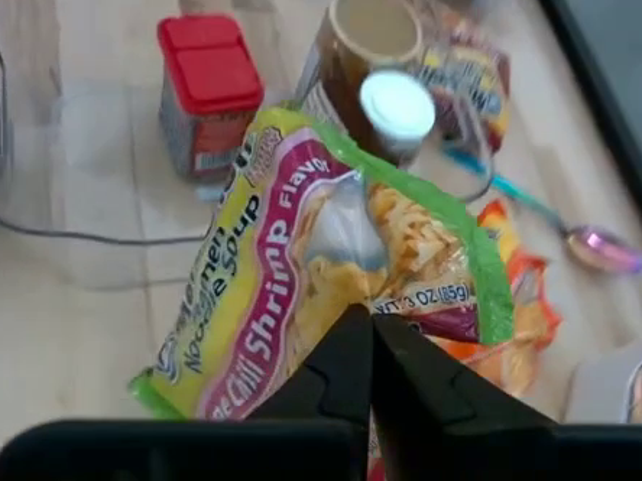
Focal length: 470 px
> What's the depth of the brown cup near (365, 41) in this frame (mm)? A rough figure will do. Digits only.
267
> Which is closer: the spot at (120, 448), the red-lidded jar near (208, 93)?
spot at (120, 448)
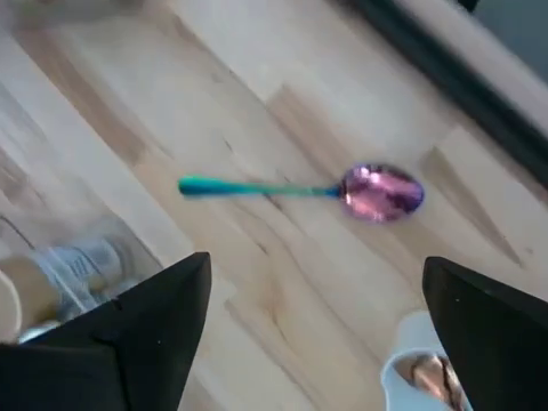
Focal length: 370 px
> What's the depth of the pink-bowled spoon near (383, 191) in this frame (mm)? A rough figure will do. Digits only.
263
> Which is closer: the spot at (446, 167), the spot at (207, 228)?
spot at (446, 167)
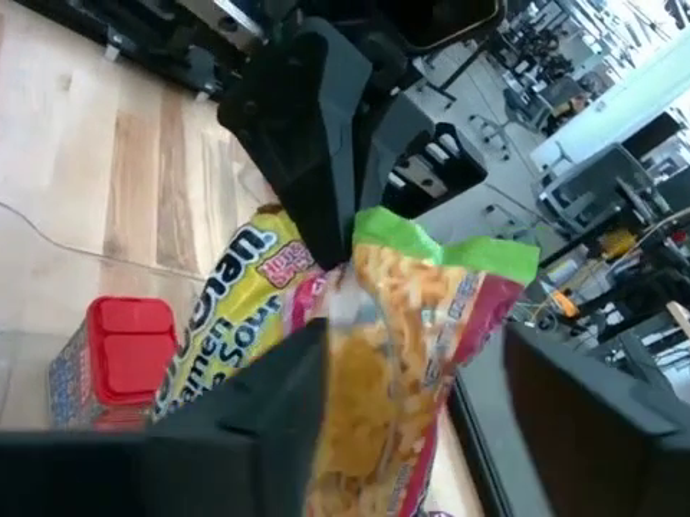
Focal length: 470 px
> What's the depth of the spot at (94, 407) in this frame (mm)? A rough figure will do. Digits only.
256
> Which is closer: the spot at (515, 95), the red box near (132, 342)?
red box near (132, 342)
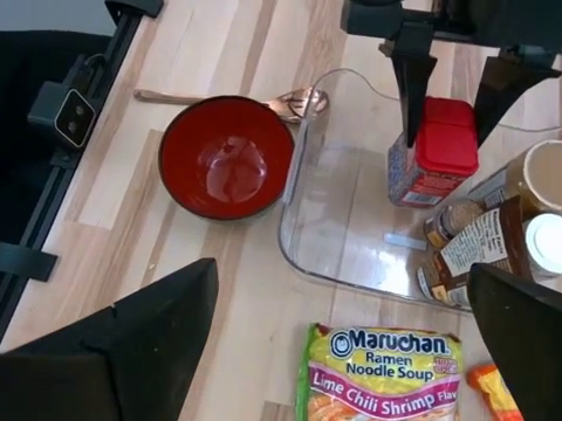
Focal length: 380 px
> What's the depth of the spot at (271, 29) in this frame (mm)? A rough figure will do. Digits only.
447
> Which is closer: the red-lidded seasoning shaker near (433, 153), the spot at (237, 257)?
red-lidded seasoning shaker near (433, 153)
